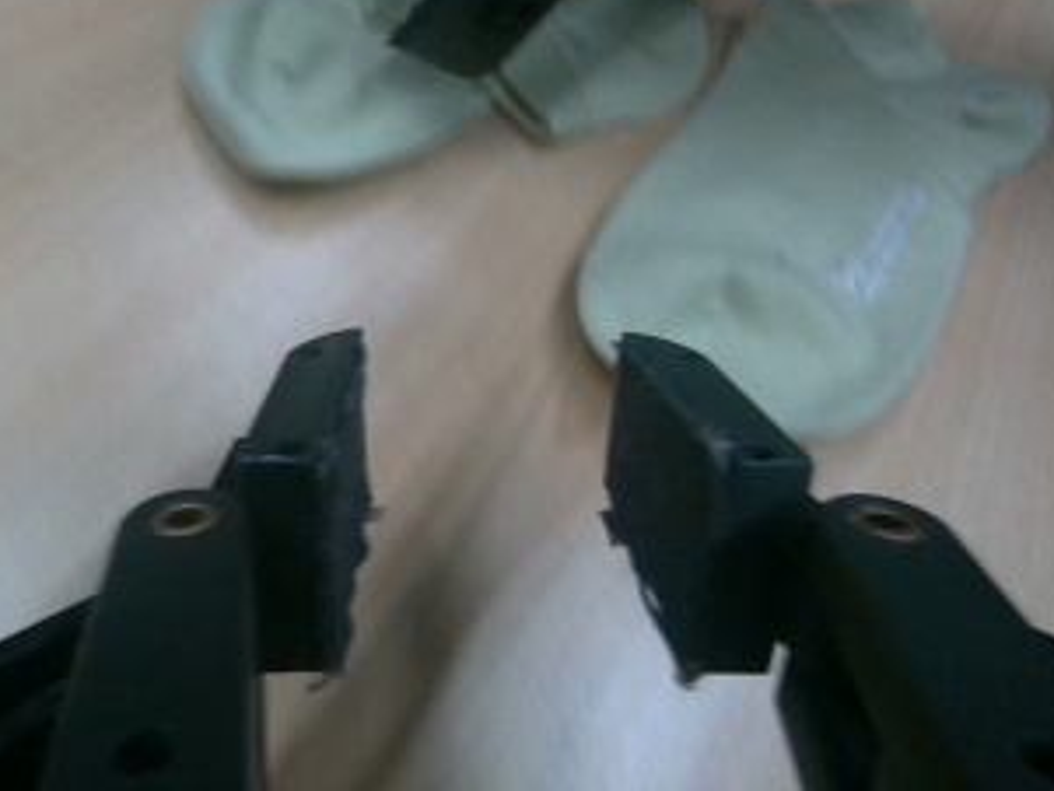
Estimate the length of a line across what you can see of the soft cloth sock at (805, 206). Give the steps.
Real size ≈ 7.8 cm
Edges: (675, 136), (955, 287)
Apparent size = √((955 - 675)² + (287 - 136)²) = 318 px
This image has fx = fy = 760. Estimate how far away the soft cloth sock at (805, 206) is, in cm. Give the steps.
Depth = focal length × real size / apparent size = 760 × 7.8 / 318 = 18.6 cm
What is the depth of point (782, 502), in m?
0.074
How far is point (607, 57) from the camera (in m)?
0.215
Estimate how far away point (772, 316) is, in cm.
16.6
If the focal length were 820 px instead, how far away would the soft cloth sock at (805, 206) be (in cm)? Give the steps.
Depth = focal length × real size / apparent size = 820 × 7.8 / 318 = 20.1 cm
